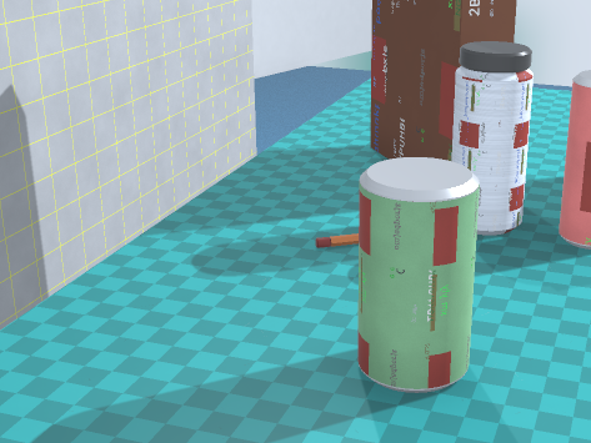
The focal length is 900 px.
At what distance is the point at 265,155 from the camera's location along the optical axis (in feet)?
3.060

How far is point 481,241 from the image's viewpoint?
0.710m

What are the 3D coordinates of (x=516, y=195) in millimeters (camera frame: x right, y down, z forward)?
(177, -21, 709)

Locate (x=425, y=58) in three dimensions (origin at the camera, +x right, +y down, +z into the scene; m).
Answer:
(0.118, -0.149, 0.808)

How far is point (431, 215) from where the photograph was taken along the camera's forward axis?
1.521ft

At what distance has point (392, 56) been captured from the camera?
0.870 metres

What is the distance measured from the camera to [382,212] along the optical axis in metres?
0.472

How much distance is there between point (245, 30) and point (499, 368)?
899 mm

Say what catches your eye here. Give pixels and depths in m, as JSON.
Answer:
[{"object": "jar", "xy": [494, 127], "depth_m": 0.682}]

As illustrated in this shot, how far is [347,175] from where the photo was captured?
2.851ft

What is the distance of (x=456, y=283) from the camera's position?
19.07 inches

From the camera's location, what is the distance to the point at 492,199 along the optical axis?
27.70 inches
